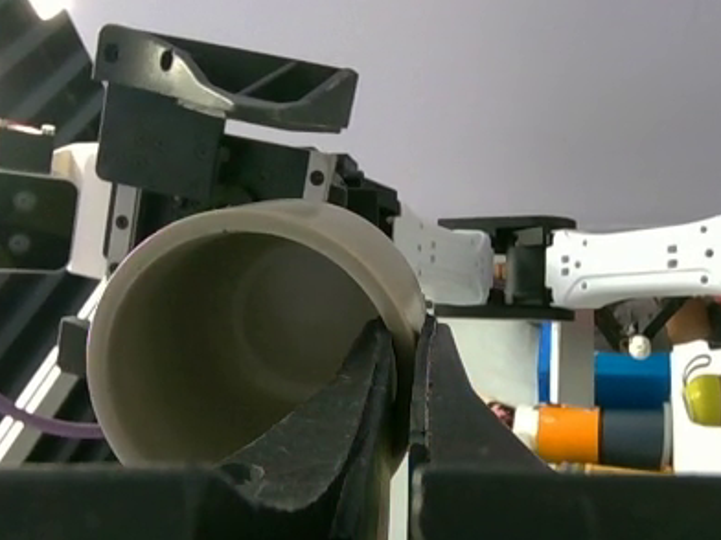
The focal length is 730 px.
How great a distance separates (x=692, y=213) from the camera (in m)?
0.804

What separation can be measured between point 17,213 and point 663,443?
331.2 centimetres

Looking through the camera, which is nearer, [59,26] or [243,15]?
[243,15]

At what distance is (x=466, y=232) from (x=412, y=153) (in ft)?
0.956

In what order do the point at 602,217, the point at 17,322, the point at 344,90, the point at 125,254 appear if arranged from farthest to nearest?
the point at 17,322 → the point at 602,217 → the point at 125,254 → the point at 344,90

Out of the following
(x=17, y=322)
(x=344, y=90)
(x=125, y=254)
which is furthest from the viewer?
(x=17, y=322)

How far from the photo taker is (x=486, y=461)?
7.7 cm

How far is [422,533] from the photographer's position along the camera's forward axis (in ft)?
0.106

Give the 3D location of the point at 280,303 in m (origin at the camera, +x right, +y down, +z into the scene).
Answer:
(-0.019, 0.008, 0.176)

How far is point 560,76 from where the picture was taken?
72.4 cm

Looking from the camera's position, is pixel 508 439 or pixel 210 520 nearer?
pixel 210 520

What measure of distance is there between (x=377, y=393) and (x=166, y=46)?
19.9 centimetres

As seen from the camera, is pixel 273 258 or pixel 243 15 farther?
pixel 243 15

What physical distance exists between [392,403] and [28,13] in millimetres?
3378

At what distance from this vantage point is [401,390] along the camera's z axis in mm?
103

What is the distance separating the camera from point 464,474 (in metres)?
0.034

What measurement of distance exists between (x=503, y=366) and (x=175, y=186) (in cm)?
346.7

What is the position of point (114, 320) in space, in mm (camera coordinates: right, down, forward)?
(-47, 10, 144)

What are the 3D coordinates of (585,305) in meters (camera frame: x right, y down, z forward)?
(0.181, 0.029, 0.567)

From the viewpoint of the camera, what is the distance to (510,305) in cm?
61.5

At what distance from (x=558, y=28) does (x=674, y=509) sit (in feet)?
2.376

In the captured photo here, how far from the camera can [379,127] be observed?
84.5 centimetres

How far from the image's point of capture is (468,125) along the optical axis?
2.642 feet
